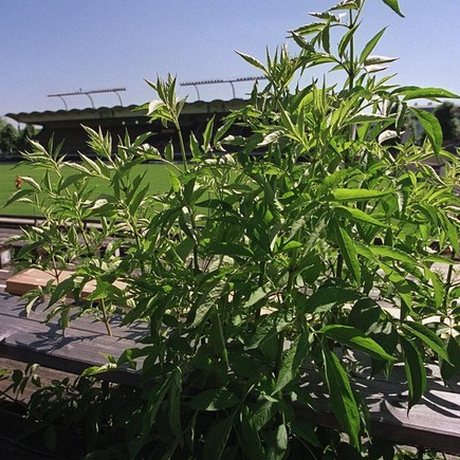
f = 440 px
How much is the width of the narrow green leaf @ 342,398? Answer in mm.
31 mm.
